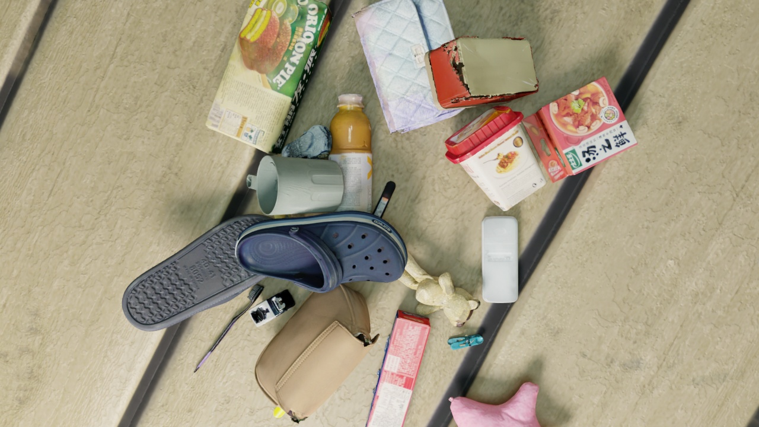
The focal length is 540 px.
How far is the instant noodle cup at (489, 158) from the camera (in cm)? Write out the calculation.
Opposite edges: (473, 120), (527, 197)
Actual span: about 13.9 cm
Apparent span = sqrt((527 - 473)^2 + (197 - 120)^2) = 94 px
Depth = focal length * actual span / apparent span = 540 * 13.9 / 94 = 79.9 cm
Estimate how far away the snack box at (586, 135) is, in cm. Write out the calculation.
Opposite edges: (536, 151), (622, 110)
Actual span: about 14.3 cm
Apparent span = sqrt((622 - 536)^2 + (151 - 110)^2) = 95 px
Depth = focal length * actual span / apparent span = 540 * 14.3 / 95 = 81.3 cm
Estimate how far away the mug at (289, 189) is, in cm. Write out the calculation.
Opposite edges: (247, 185), (344, 185)
Actual span: about 14.3 cm
Apparent span = 344 - 247 = 97 px
Depth = focal length * actual span / apparent span = 540 * 14.3 / 97 = 79.6 cm
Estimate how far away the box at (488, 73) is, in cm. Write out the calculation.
Opposite edges: (428, 76), (533, 61)
Actual span: about 14.9 cm
Apparent span = sqrt((533 - 428)^2 + (76 - 61)^2) = 106 px
Depth = focal length * actual span / apparent span = 540 * 14.9 / 106 = 75.9 cm
